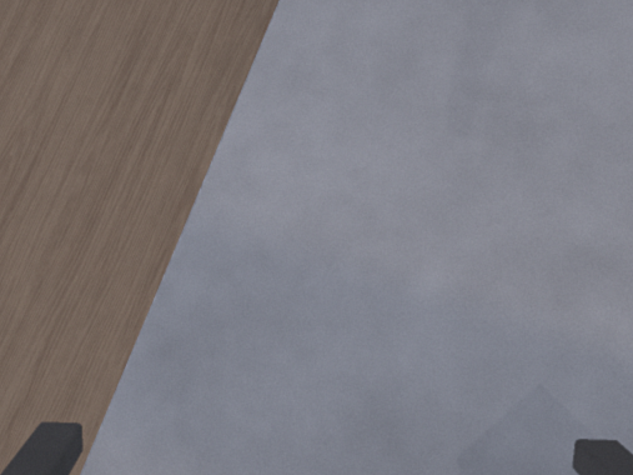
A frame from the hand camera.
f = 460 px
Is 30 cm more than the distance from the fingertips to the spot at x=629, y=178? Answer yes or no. Yes
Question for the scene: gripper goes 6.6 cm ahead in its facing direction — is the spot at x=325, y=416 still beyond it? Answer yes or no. Yes
